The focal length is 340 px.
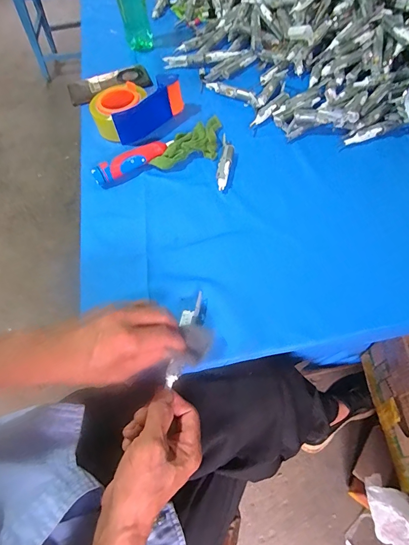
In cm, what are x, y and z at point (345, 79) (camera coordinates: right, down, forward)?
(26.5, -36.3, 63.5)

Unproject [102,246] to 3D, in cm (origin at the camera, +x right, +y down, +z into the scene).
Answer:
(-15.2, -3.9, 50.3)

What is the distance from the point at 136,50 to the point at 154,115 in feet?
0.900

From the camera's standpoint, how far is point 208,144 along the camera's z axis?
0.570 m

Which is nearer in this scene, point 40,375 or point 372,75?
point 40,375

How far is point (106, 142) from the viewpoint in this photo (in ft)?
1.987

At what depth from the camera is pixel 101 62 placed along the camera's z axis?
83.6 centimetres

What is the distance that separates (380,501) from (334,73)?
774 millimetres

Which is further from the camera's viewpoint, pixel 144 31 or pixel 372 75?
pixel 144 31

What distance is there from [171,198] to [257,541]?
2.725ft

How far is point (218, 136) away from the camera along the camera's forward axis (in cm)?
58.3

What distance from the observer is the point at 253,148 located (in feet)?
1.893

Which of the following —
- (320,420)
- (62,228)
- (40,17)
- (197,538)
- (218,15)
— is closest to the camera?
(197,538)

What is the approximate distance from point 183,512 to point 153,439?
159 mm

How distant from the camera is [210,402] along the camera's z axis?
40.9 centimetres

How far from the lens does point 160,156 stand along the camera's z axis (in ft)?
1.830

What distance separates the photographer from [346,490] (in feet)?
2.731

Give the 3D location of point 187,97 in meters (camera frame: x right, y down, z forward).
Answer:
(-0.033, -0.339, 0.657)

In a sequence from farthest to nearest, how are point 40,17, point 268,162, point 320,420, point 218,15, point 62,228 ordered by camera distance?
1. point 40,17
2. point 62,228
3. point 218,15
4. point 320,420
5. point 268,162

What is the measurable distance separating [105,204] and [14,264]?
0.956 metres

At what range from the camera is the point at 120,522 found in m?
0.289

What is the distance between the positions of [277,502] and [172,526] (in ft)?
1.889

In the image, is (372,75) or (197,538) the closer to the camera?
(197,538)
